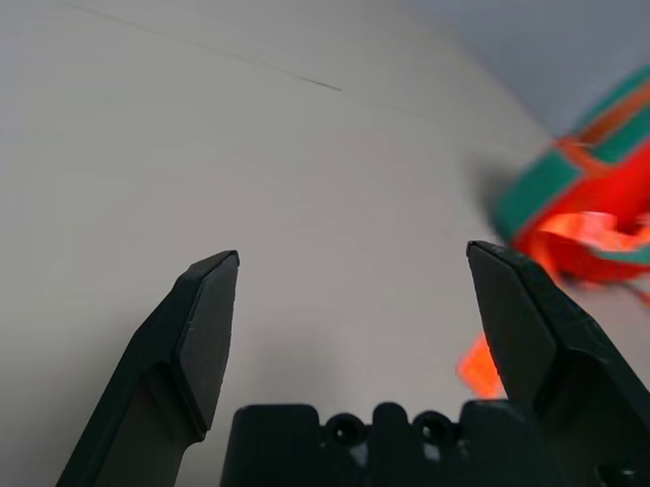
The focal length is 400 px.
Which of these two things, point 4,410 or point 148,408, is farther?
point 4,410

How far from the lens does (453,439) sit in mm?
63

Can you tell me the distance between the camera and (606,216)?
1.154ft

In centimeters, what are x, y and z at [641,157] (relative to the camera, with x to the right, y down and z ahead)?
(26.3, -7.4, 33.2)

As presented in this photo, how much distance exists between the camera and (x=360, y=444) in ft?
0.204

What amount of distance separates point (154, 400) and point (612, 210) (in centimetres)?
40.1

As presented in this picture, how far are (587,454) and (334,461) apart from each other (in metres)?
0.048

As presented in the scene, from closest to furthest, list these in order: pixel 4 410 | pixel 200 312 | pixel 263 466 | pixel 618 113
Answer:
pixel 263 466 → pixel 200 312 → pixel 4 410 → pixel 618 113

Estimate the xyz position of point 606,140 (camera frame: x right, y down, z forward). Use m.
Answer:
(0.253, -0.095, 0.357)

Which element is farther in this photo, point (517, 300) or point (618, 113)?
point (618, 113)

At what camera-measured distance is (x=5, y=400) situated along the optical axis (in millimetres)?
132

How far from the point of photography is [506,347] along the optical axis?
98 mm

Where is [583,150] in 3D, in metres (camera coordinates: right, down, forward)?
(0.242, -0.089, 0.373)

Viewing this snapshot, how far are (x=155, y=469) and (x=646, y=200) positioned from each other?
416mm

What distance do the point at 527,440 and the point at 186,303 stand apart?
0.232 feet

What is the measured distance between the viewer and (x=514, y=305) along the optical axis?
0.308 ft

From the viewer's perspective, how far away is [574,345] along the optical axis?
7.4 centimetres

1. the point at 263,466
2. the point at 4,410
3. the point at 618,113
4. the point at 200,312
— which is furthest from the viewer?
the point at 618,113

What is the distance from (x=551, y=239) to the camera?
14.28 inches

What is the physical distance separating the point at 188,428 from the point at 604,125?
433 mm

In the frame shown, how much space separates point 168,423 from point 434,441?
53mm

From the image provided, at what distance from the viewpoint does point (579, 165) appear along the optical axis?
360mm

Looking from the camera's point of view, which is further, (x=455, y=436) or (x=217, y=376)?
(x=217, y=376)
